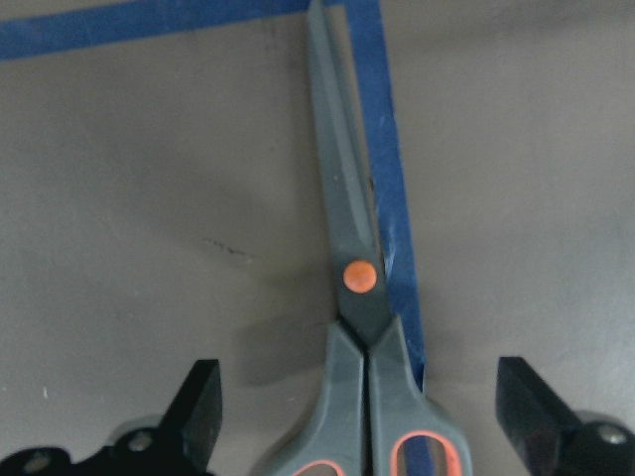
Input: Find the depth of the spot at pixel (187, 334).
a. 701 mm b. 327 mm c. 152 mm
Output: c. 152 mm
Input: Find the depth of the spot at pixel (113, 422).
a. 534 mm b. 157 mm c. 289 mm d. 85 mm
Output: b. 157 mm
Input: Give me the depth of the spot at pixel (146, 235).
a. 146 mm b. 313 mm
Output: a. 146 mm
Input: If you measured straight from the spot at pixel (113, 422) to the spot at pixel (146, 235) with a ruler, what would you get?
a. 67 mm b. 46 mm
Output: a. 67 mm
Input: What's the z-distance of the spot at pixel (206, 21) from the camera?
a. 418 mm b. 735 mm c. 238 mm d. 135 mm
Output: d. 135 mm
Input: Could you estimate how far the spot at pixel (382, 306) is from the camera?
a. 77 mm b. 152 mm
Output: b. 152 mm
Input: Quick one: depth of the spot at pixel (369, 417)?
a. 246 mm b. 98 mm c. 155 mm
Output: c. 155 mm
Input: From where this photo was taken, how far away is the spot at pixel (254, 380)?
a. 156 mm b. 54 mm c. 92 mm
Output: a. 156 mm
